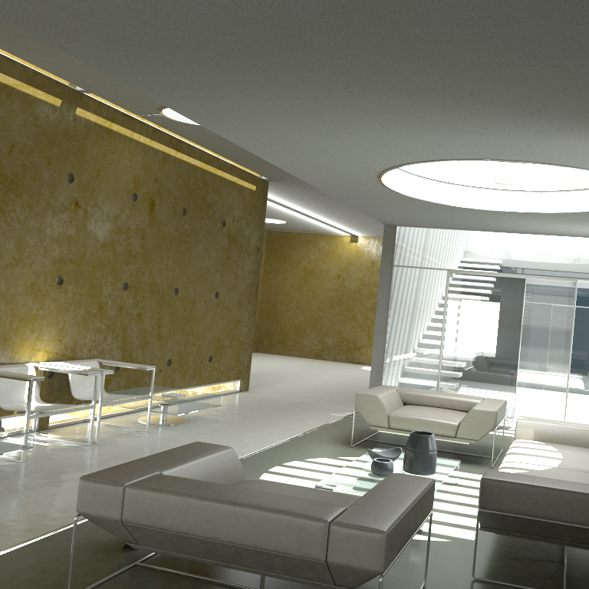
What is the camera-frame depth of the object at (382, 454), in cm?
560.4
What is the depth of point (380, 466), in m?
5.152
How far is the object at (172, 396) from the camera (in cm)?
741.8
